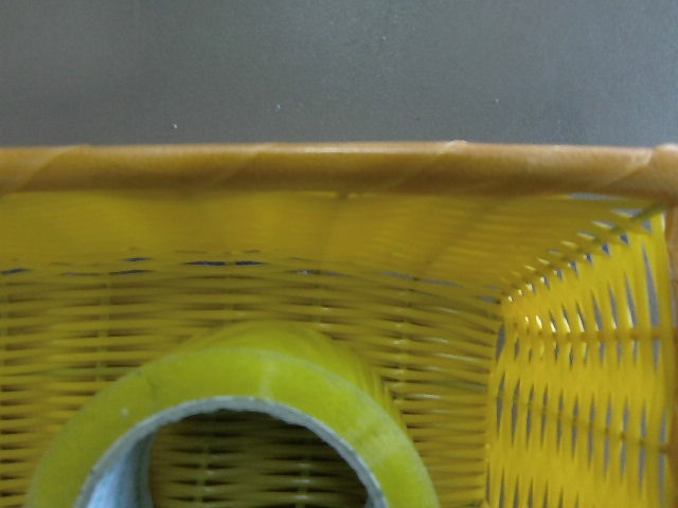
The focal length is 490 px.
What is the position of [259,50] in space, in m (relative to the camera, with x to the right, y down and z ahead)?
(-0.030, -0.075, 0.181)

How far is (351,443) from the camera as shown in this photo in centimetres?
12.2

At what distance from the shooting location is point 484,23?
181 millimetres

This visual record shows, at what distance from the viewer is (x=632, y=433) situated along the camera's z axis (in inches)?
5.13

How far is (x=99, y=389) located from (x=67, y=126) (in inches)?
3.79

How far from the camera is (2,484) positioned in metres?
0.170

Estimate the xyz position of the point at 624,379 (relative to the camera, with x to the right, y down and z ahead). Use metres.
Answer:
(0.077, 0.035, 0.133)

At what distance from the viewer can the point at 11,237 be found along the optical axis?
0.140m

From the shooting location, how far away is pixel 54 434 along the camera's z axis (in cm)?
17.0

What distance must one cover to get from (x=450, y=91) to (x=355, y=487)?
14.7 centimetres

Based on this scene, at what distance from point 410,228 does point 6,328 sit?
0.468ft

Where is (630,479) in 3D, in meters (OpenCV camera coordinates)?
(0.078, 0.061, 0.130)

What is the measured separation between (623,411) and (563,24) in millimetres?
137

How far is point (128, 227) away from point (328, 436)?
0.079 metres

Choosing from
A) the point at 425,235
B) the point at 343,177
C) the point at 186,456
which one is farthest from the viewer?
the point at 186,456

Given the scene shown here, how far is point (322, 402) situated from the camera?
122mm

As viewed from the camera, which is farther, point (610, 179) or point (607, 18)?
point (607, 18)

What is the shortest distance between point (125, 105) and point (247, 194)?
0.092m

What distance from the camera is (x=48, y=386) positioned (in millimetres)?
170

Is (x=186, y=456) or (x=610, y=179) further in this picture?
(x=186, y=456)

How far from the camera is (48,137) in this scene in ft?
0.591

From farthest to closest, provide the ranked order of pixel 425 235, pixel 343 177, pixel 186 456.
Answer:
pixel 186 456
pixel 425 235
pixel 343 177
